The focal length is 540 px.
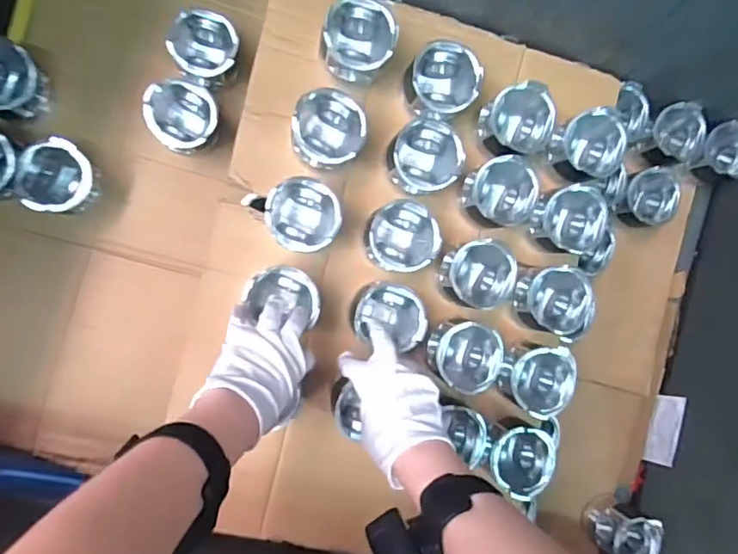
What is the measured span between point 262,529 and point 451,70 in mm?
601

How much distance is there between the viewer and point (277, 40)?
25.17 inches

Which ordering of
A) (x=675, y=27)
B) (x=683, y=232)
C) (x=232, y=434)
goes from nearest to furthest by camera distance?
(x=232, y=434), (x=675, y=27), (x=683, y=232)

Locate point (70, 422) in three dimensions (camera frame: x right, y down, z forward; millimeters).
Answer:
(-395, 193, 715)

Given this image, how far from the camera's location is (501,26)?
68.1 centimetres

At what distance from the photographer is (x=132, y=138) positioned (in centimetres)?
70.9

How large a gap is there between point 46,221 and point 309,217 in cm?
33.6

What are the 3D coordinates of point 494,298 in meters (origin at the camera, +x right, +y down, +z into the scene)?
(0.150, 0.026, 0.650)

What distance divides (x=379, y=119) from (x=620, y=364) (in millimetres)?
538

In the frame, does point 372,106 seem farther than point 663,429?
No

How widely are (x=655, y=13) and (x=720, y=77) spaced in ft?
0.57

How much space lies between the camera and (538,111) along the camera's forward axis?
647 millimetres

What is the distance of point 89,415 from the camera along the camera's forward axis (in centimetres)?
71.7

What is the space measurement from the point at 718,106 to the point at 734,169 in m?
0.10

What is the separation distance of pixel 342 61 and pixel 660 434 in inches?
28.52

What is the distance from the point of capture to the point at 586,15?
0.62 m

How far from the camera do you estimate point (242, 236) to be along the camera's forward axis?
66.8 cm

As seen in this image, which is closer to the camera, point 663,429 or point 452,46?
point 452,46

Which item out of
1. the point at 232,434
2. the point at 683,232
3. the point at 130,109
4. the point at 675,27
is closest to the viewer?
the point at 232,434

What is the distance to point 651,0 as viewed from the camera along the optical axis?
559mm

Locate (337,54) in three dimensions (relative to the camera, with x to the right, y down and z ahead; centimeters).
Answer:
(-3.5, -24.7, 60.1)

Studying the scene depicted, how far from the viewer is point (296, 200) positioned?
0.63m

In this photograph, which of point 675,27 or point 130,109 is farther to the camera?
point 130,109
